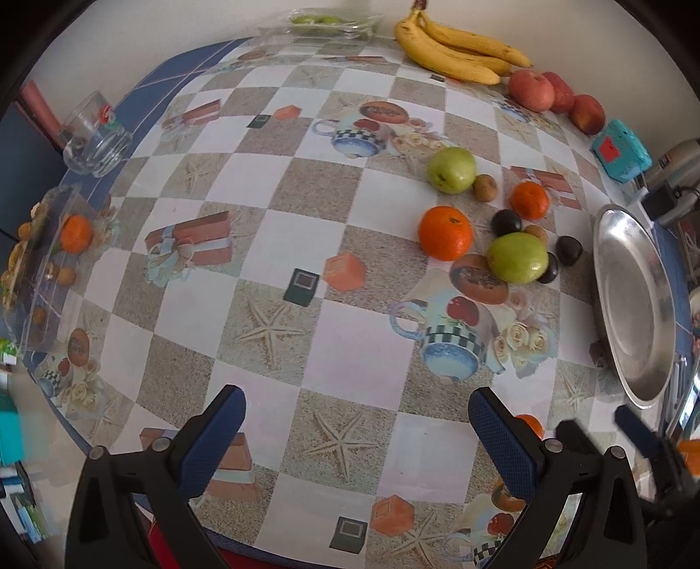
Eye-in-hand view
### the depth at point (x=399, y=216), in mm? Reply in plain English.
Point (x=399, y=216) sits about 202 millimetres away.

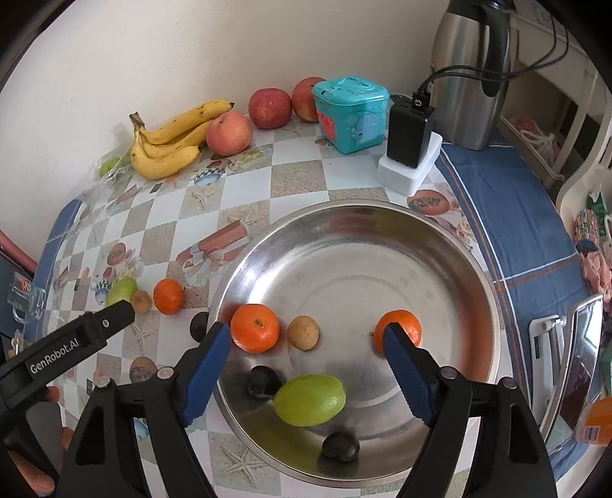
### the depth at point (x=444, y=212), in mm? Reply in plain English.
Point (x=444, y=212) sits about 223 millimetres away.

